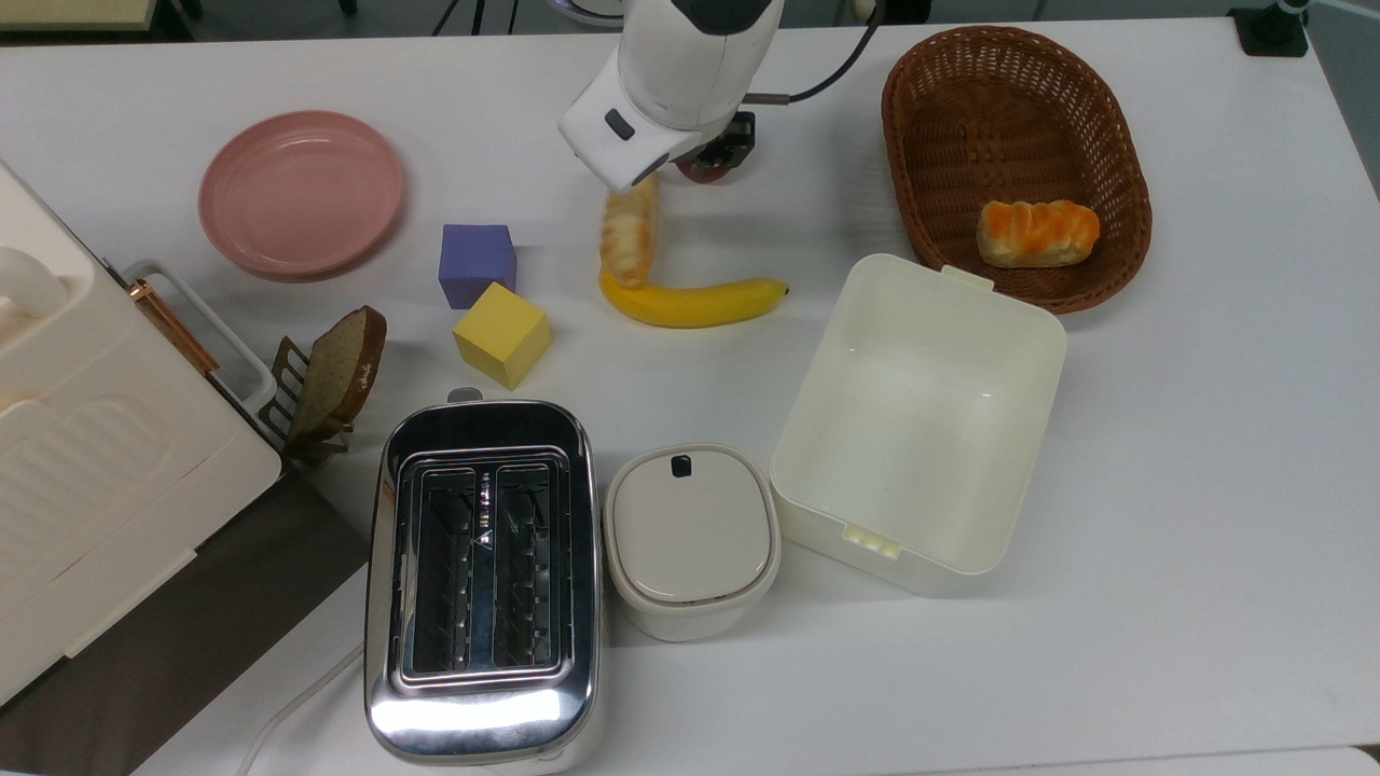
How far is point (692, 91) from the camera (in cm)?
55.9
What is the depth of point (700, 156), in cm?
76.5
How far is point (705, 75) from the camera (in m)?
0.540
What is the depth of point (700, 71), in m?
0.534
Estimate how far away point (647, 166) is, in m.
0.628
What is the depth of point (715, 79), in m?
0.545
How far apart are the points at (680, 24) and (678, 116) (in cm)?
10.6
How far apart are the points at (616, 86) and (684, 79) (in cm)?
8.6
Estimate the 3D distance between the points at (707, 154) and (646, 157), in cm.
17.9
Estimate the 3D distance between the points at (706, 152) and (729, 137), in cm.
3.3
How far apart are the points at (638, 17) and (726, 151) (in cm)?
27.2
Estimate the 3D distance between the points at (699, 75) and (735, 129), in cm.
20.5
